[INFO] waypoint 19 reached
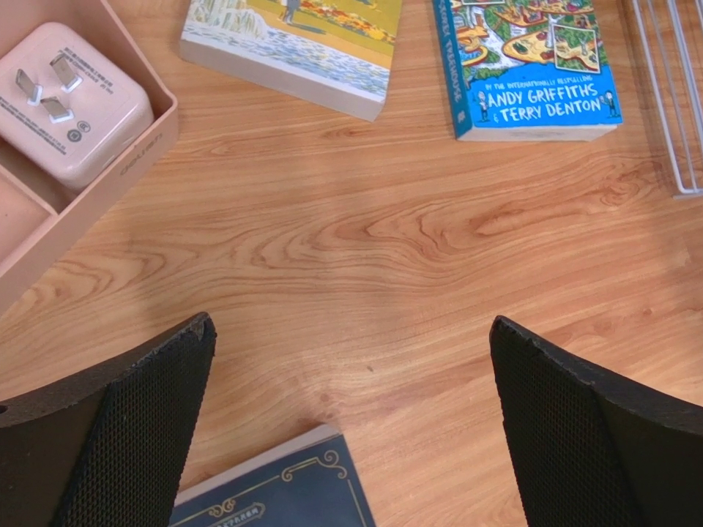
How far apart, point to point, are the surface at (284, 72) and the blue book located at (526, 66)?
7.2 inches

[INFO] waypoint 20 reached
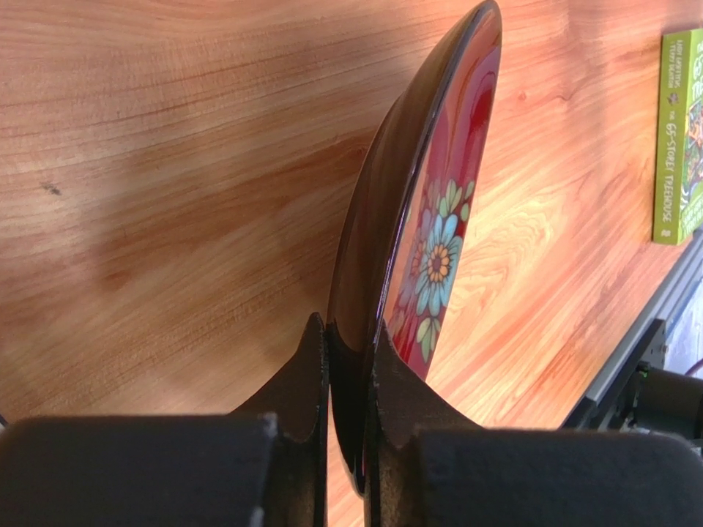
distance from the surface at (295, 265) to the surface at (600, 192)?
11.7 inches

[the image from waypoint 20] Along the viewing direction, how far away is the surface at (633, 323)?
19.0 inches

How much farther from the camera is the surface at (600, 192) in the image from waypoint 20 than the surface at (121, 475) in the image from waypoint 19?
11.2 inches

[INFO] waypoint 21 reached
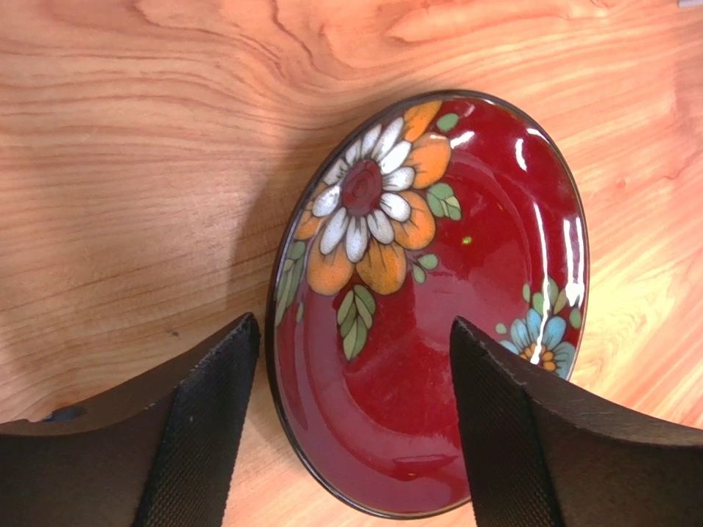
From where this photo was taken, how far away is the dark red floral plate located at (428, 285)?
7.2 inches

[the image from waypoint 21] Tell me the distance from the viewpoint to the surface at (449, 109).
6.5 inches

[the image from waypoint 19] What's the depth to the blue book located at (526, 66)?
13.8 inches

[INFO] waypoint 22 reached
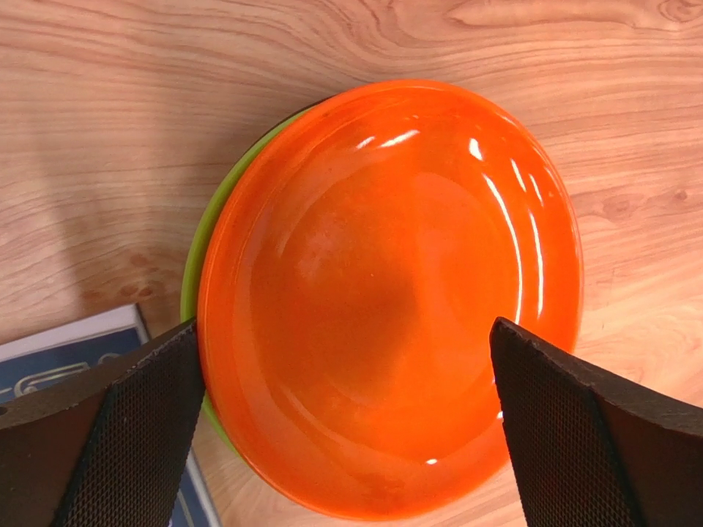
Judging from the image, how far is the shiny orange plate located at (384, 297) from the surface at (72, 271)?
4.1 inches

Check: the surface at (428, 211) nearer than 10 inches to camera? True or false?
true

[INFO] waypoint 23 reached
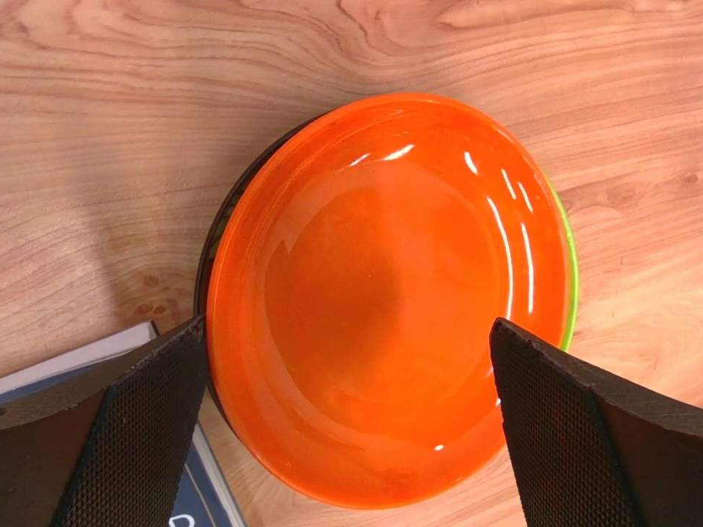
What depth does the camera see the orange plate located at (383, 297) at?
7.4 inches

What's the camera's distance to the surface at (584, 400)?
3.5 inches

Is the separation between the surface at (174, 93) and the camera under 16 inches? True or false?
true

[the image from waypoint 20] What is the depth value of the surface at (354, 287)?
4.7 inches

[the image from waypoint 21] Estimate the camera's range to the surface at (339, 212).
6.0 inches

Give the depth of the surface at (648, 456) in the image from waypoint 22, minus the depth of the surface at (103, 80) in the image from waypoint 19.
-5.8 inches

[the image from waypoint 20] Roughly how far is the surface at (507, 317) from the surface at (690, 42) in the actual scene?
12.8 inches

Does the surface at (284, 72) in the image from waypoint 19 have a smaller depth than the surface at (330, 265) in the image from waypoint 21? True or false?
false

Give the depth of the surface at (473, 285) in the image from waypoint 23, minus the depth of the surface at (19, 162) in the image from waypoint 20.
3.3 inches

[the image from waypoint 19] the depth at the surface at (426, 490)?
11.8 inches

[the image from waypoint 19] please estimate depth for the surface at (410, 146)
13.2 inches

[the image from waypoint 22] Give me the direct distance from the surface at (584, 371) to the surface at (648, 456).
1.3 inches

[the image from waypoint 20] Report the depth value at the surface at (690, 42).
16.2 inches

